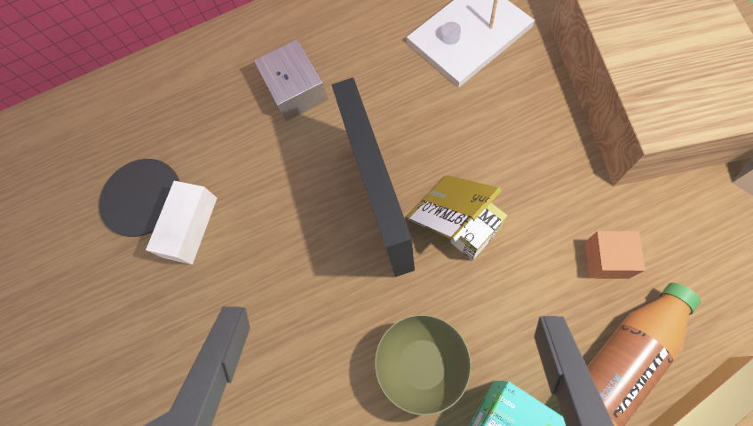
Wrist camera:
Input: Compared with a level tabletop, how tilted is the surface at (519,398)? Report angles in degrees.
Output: 0
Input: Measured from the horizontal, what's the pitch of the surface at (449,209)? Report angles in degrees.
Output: 44
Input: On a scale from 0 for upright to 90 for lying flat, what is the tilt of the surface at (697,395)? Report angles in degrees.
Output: 0
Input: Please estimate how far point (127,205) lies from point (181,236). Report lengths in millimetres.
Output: 109
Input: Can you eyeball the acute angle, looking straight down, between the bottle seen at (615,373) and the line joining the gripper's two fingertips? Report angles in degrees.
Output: 48
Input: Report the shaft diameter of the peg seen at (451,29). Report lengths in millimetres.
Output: 24
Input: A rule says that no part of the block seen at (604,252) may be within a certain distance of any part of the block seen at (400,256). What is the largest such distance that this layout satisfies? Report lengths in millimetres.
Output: 179
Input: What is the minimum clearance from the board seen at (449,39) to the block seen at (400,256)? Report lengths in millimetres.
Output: 127
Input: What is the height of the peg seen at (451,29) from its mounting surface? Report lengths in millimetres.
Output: 14
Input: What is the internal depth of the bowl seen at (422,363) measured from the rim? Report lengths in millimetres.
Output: 43
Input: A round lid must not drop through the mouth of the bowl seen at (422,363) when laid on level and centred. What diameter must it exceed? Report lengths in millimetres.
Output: 85
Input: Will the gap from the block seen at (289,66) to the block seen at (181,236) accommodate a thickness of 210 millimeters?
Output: Nope.
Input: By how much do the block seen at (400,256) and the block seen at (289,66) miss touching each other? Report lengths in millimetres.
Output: 70
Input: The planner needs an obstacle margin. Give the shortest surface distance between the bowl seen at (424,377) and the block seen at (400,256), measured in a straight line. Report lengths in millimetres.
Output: 50
